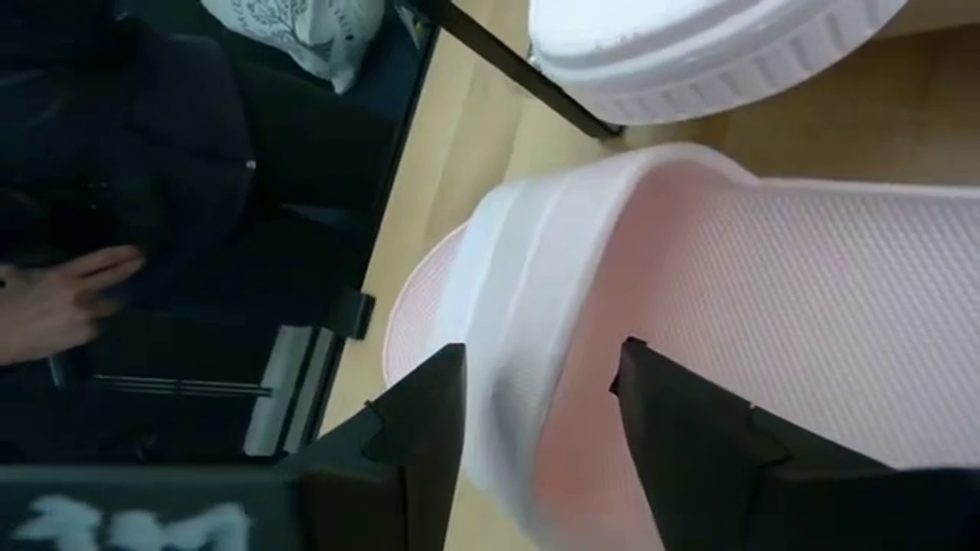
Is the pink slide located at <793, 283> on the left or right of the gripper as seen in the photo?
Right
To aim the TCP right at the pink slide located at <793, 283>, is that up or down in the image?
Up
